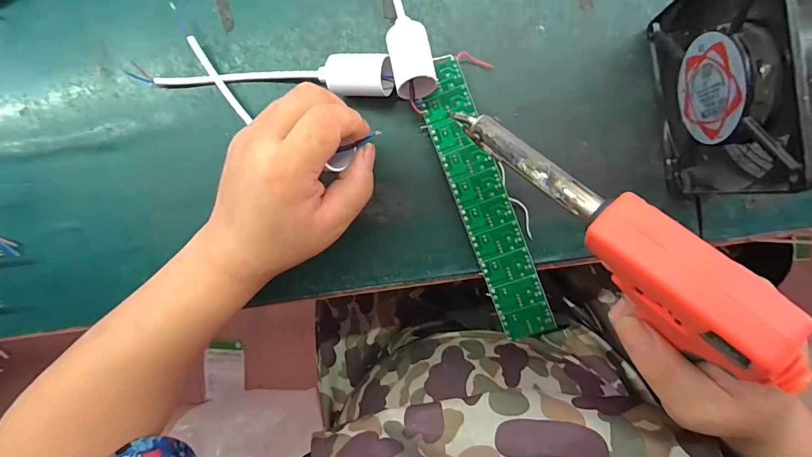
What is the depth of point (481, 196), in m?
0.297
